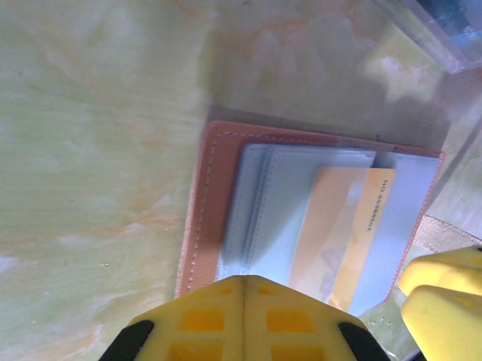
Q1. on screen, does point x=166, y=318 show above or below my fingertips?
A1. below

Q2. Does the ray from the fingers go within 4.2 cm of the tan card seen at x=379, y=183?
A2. nope

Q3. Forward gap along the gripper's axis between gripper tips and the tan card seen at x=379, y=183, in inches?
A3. 2.1 in

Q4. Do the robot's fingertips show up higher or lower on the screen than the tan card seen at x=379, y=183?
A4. lower

